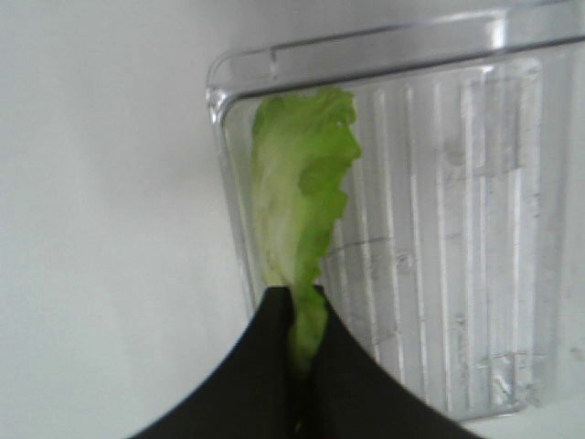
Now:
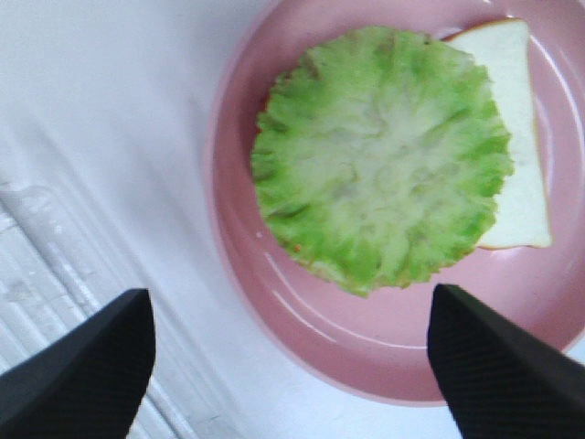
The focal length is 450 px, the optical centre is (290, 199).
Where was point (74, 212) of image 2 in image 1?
[546, 96]
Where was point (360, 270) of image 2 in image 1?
out of view
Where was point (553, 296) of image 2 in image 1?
out of view
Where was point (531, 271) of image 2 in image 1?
out of view
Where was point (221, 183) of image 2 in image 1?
out of view
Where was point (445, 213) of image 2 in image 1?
out of view
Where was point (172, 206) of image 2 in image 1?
out of view
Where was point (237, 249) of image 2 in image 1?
out of view
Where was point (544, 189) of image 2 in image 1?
out of view
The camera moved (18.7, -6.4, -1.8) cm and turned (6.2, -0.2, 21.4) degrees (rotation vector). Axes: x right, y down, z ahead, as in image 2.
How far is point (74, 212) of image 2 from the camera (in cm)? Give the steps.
In image 1: (546, 96)
Lens distortion: small
With the camera's turn undone = (546, 96) rotated by (-6.2, 0.2, -21.4) degrees = (496, 61)
Shift in x = 496 - 74 = 422 px
Pixels from centre = 496 - 290 = 206 px
Depth = (focal length · move right - pixels from centre · move ahead) / shift = (450 · 18.7 - 206 · (-1.8)) / 422 = (8415 - (-370.8)) / 422 = 8785.8 / 422 = 20.8 cm
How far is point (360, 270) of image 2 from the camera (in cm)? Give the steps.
In image 1: out of view, so can't triangulate
Depth by eye ≈ 20.4 cm
